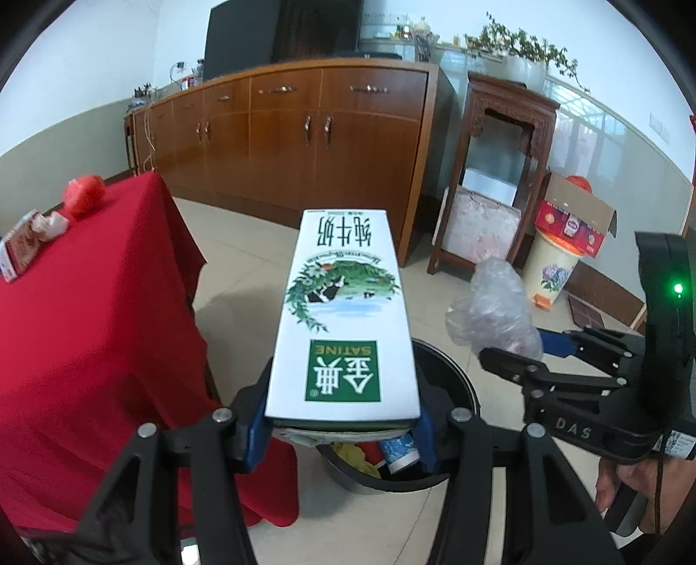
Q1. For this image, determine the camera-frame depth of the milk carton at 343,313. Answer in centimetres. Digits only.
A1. 10.8

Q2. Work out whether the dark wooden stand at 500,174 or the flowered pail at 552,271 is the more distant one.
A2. dark wooden stand

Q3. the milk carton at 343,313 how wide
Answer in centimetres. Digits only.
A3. 5.2

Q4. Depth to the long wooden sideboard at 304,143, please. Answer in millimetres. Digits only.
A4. 917

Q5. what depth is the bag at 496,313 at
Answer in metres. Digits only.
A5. 0.154

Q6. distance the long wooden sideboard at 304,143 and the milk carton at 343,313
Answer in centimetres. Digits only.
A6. 102.5

